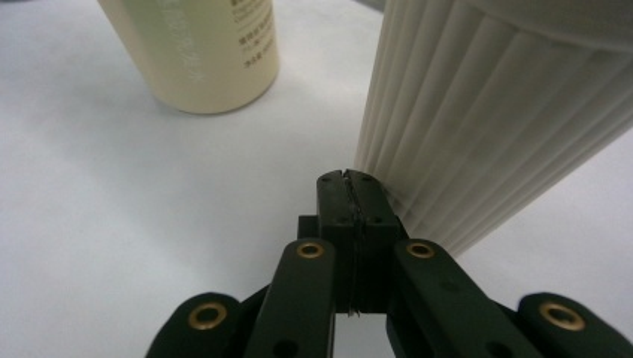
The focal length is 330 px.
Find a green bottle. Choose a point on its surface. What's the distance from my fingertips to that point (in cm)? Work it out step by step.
Where the fingertips would meet: pixel (341, 197), depth ~ 11.2 cm
Green bottle: pixel (208, 51), depth ~ 14.4 cm
Ahead = object depth - fingertip depth = 14.4 - 11.2 = 3.2 cm
Right of the fingertips ~ -5.7 cm
Down from the fingertips ~ -6.3 cm
Total distance = sqrt(ahead**2 + right**2 + down**2) = sqrt(3.2**2 + (-5.7)**2 + (-6.3)**2) = 9.1 cm
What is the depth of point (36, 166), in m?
0.16
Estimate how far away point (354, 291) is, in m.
0.08
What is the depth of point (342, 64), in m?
0.20
